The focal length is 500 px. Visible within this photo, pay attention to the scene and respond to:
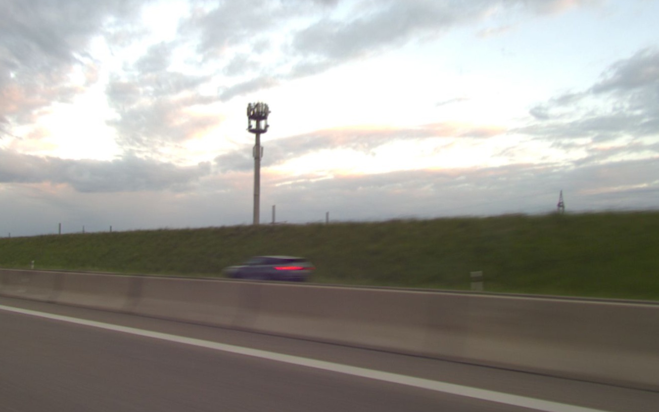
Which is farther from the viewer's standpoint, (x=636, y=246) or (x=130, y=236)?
(x=130, y=236)

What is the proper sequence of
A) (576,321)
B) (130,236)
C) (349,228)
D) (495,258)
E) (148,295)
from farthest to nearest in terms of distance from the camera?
(130,236), (349,228), (495,258), (148,295), (576,321)

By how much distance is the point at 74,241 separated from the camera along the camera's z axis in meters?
60.8

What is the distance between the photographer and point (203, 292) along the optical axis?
30.4ft

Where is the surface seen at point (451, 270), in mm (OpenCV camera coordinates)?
(6682, 3537, 29217)

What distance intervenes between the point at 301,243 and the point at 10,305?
2704 cm

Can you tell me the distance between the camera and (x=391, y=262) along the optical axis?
3204 centimetres

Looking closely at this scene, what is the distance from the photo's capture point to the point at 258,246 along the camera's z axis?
132 feet

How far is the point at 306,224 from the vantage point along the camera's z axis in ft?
143

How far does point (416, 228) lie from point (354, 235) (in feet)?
14.9

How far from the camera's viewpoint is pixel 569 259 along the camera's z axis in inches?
1059

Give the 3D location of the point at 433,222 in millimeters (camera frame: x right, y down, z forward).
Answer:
(6927, 1118, 35333)

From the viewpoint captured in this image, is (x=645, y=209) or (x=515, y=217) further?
(x=515, y=217)

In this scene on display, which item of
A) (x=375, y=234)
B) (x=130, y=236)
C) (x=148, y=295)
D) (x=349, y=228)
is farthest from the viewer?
(x=130, y=236)

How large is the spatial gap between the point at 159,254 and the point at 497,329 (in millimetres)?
44014

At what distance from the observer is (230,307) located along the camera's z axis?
8.77 metres

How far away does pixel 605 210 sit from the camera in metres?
31.4

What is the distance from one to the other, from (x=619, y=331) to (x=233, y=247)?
38.2 meters

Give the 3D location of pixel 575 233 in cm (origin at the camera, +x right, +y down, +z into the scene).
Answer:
(1286, 148, 2872)

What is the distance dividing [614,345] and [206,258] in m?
38.7

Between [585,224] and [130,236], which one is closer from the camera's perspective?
[585,224]

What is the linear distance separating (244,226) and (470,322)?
39958 mm

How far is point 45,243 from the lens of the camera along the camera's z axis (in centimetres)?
6510
